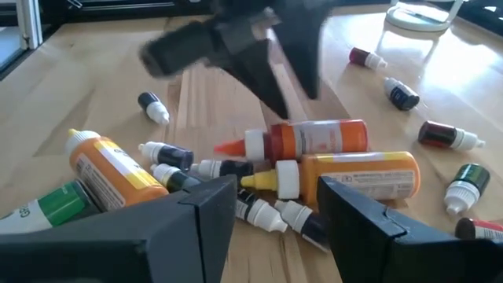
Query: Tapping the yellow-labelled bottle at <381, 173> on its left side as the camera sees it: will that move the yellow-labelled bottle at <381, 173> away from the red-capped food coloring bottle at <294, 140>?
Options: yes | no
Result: yes
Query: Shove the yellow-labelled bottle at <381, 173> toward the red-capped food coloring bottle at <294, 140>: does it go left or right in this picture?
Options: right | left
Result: left
